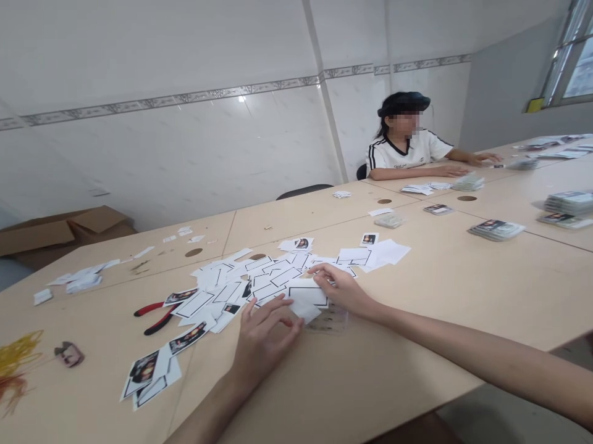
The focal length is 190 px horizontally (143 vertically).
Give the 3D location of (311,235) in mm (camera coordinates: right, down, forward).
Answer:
(51, 54, 603)

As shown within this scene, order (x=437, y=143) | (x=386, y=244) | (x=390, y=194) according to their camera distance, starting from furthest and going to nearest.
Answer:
(x=437, y=143)
(x=390, y=194)
(x=386, y=244)

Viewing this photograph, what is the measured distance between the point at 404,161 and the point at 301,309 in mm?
1176

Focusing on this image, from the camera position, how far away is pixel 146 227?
7.461 ft

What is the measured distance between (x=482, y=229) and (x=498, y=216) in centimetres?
13.9

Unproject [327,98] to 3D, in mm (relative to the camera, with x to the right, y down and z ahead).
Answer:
(272, -1418, 1653)

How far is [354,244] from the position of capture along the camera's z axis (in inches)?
19.24

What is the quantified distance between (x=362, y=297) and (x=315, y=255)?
23.3 cm

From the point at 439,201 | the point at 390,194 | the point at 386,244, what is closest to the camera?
the point at 386,244

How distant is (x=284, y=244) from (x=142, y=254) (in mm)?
597

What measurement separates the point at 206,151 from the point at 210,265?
1.679 meters

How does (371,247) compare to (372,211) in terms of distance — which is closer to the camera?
(371,247)

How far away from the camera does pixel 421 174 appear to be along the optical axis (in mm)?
846

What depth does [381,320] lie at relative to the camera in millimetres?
240

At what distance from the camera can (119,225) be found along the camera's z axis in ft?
7.233

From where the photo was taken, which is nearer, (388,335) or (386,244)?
(388,335)

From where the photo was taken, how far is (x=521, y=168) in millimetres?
669

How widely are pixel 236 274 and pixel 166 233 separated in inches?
25.69

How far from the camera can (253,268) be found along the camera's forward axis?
507 millimetres

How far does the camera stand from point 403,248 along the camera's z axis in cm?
42.7

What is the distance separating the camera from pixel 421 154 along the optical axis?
105.8cm

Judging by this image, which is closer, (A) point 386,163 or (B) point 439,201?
(B) point 439,201

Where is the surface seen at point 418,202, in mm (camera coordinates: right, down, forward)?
(434, -94, 633)
